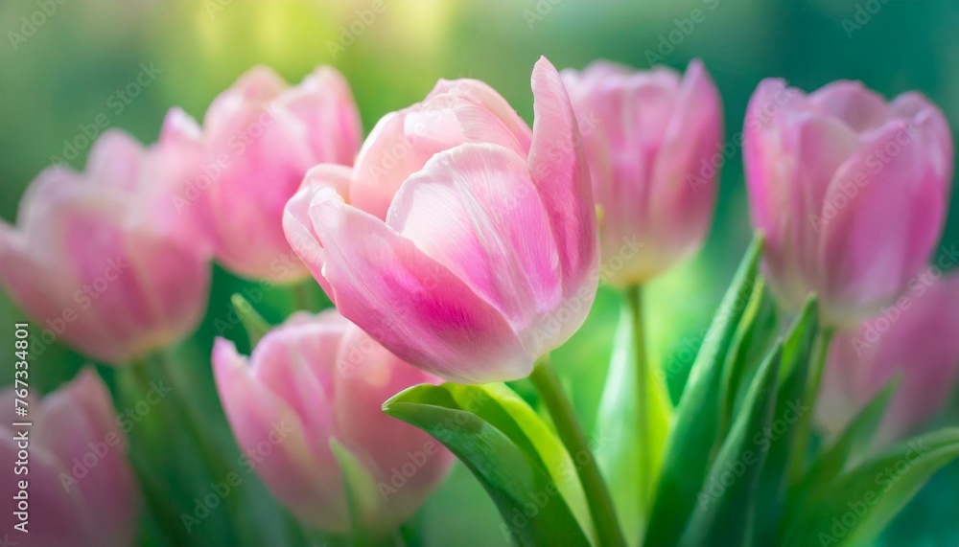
more distant: the tulip petal @ (563, 178) or the spot at pixel (762, 66) ... spot at pixel (762, 66)
the green stem @ (641, 386) depth value (inches) ... 11.2
depth at the spot at pixel (900, 429) (inches) ... 11.6
depth order the tulip bud @ (458, 231) vs the spot at pixel (438, 29) - farther ... spot at pixel (438, 29)
depth of the spot at pixel (749, 455) (inches) ... 9.8
the tulip bud @ (458, 231) / the spot at pixel (762, 66) distance (inches) ... 4.7
